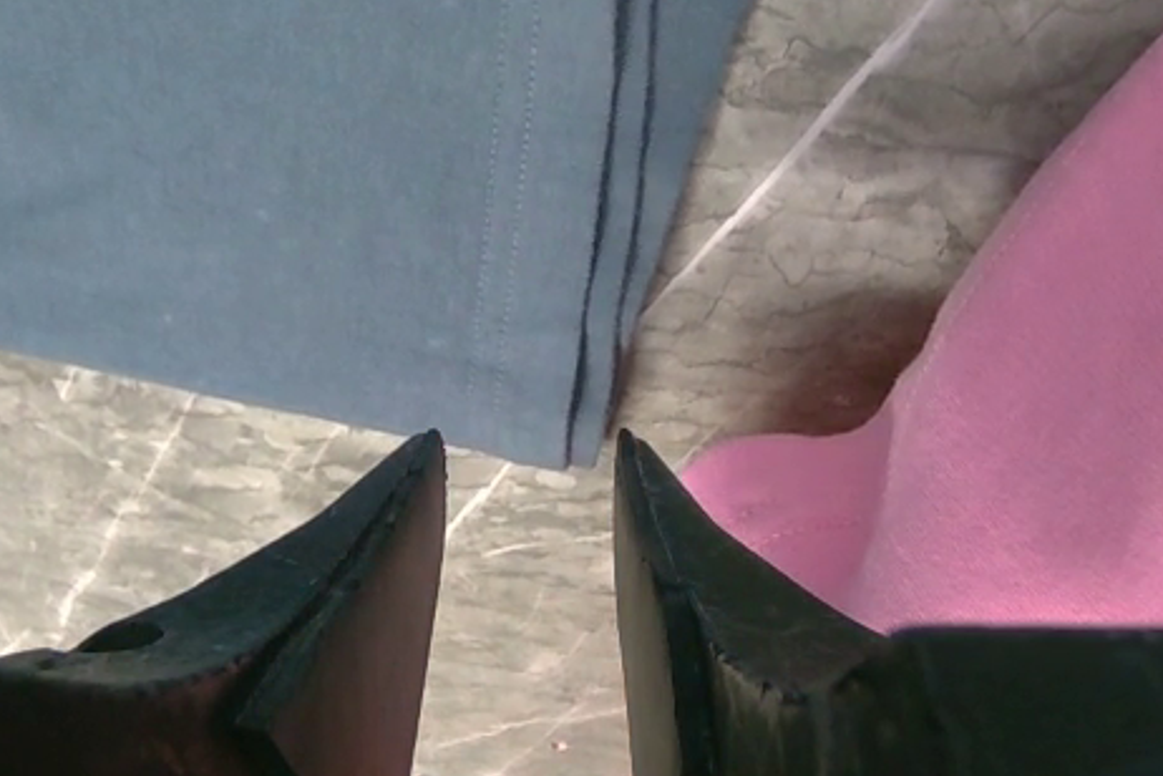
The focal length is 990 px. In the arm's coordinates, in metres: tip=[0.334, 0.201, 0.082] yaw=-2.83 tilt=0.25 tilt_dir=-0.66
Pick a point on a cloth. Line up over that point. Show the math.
Cloth: at (1108, 442)
Spot straight below the gripper: (584, 222)
Offset right in the picture ≈ 0.084 m
Offset up in the picture ≈ 0.007 m (measured parallel to the ground, though from here the point appears below the landing spot)
Picture right, in the arm's axes = (cos(yaw), sin(yaw)) = (cos(-2.83), sin(-2.83)) = (-0.952, -0.307)
Picture up, in the arm's axes = (-sin(yaw), cos(yaw)) = (0.307, -0.952)
Move = offset right × picture right + offset up × picture up = 0.084 × (-0.952, -0.307) + 0.007 × (0.307, -0.952) = (-0.078, -0.032) m
Goal = tip + move = (0.334, 0.201) + (-0.078, -0.032) = (0.256, 0.169) m
Distance to move = √((-0.078)² + (-0.032)²) = 0.084 m
Lined up before the move (within 0.02 m)? 0.084 ≥ 0.02, so no
